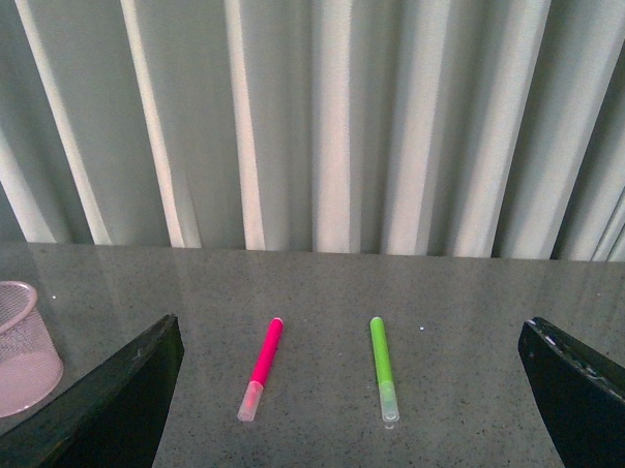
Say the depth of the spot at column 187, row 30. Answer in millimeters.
529 millimeters
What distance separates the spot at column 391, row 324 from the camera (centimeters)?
50.3 centimeters
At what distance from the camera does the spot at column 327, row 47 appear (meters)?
0.510 meters
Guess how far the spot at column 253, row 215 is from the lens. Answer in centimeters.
64.0 centimeters
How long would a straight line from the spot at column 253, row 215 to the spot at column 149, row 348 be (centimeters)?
56.2 centimeters
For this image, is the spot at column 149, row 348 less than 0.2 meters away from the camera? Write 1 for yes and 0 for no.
1
